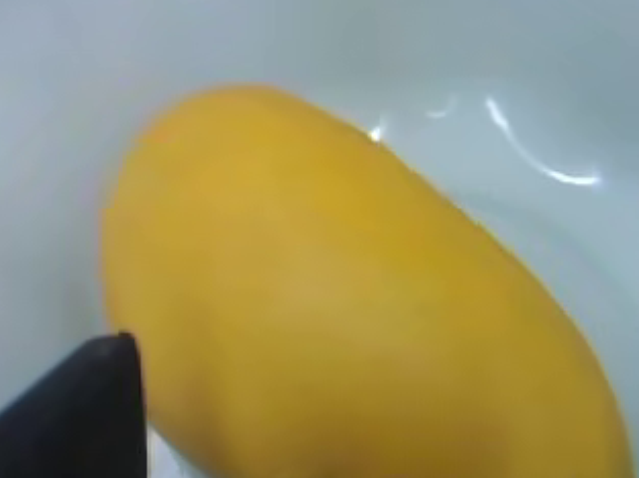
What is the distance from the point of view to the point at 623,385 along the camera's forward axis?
0.21 metres

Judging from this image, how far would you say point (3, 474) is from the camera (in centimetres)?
9.0

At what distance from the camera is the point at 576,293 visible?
0.22 meters

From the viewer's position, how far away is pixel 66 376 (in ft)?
0.35

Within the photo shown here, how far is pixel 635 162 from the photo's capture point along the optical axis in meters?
0.23

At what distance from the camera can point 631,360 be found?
210 mm

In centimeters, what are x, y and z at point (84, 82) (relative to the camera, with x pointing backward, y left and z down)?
(-21.3, 4.9, -3.3)

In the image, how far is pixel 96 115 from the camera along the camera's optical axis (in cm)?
21.3

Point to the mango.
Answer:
[370,370]

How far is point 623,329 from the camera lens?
0.21 m
